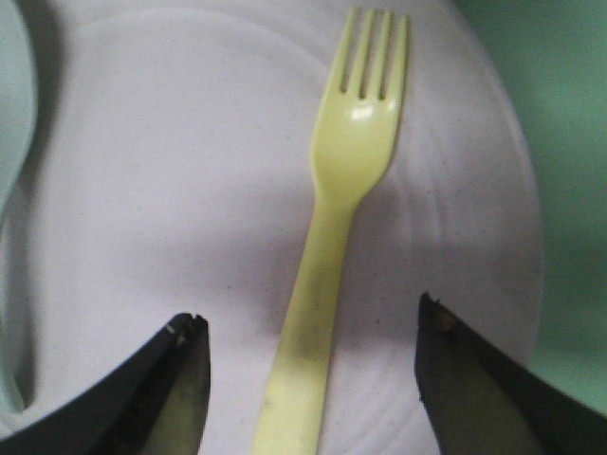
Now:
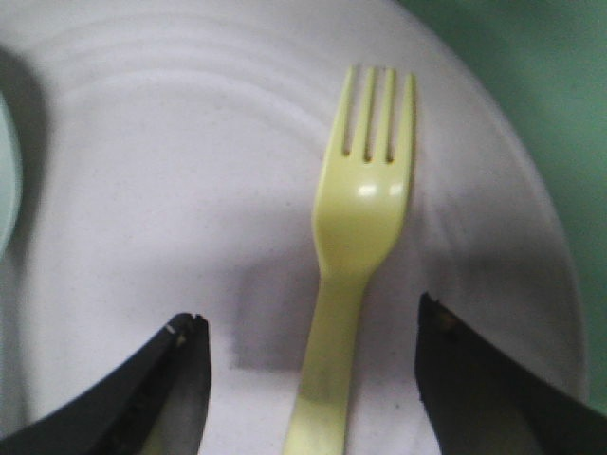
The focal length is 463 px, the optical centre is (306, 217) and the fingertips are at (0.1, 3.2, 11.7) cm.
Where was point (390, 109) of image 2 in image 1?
[385, 50]
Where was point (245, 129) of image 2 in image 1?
[251, 67]
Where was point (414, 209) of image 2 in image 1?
[402, 143]
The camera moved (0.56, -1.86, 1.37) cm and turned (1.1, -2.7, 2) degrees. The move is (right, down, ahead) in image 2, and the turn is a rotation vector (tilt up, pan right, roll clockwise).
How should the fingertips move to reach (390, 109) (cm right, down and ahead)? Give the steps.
Match in image 1: (385, 50)
Lens distortion: small
With the camera's turn undone = (385, 50) rotated by (-1.1, 2.7, -2) degrees = (401, 56)
Shift in y = 56 − 109 = -53 px
Pixels from centre = 56 − 217 = -161 px
Depth = (focal length × move down − pixels from centre × move ahead) / shift = (463 × (-1.86) − (-161) × 1.37) / (-53) = (-861.18 − (-220.57)) / (-53) = -640.61 / (-53) = 12.1 cm
Right of the camera = (x − centre x) × depth / focal length = (390 − 306) × 12.1 / 463 = 2.2 cm
Down from the camera = (y − centre y) × depth / focal length = (109 − 217) × 12.1 / 463 = -2.8 cm
Offset = (right, down, depth) − fingertips = (2.2, -2.8, 12.1) − (0.1, 3.2, 11.7) = (2.1, -6.0, 0.4) cm
Between the fingers? no
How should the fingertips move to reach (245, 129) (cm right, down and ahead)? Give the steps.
Match in image 1: (251, 67)
Lens distortion: small
With the camera's turn undone = (251, 67) rotated by (-1.1, 2.7, -2) degrees = (268, 79)
Shift in y = 79 − 129 = -50 px
Pixels from centre = 79 − 217 = -138 px
Depth = (focal length × move down − pixels from centre × move ahead) / shift = (463 × (-1.86) − (-138) × 1.37) / (-50) = (-861.18 − (-189.06)) / (-50) = -672.12 / (-50) = 13.4 cm
Right of the camera = (x − centre x) × depth / focal length = (245 − 306) × 13.4 / 463 = -1.8 cm
Down from the camera = (y − centre y) × depth / focal length = (129 − 217) × 13.4 / 463 = -2.5 cm
Offset = (right, down, depth) − fingertips = (-1.8, -2.5, 13.4) − (0.1, 3.2, 11.7) = (-1.9, -5.7, 1.7) cm
Between the fingers? no
